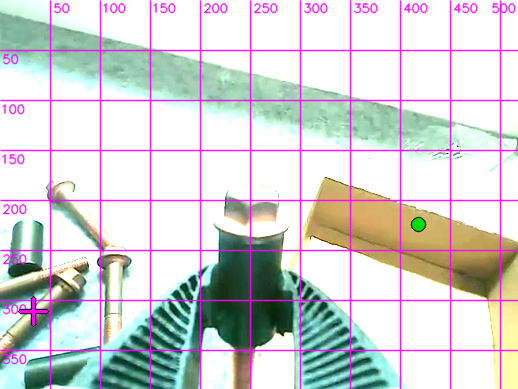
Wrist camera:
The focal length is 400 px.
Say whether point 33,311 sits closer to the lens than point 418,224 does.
yes

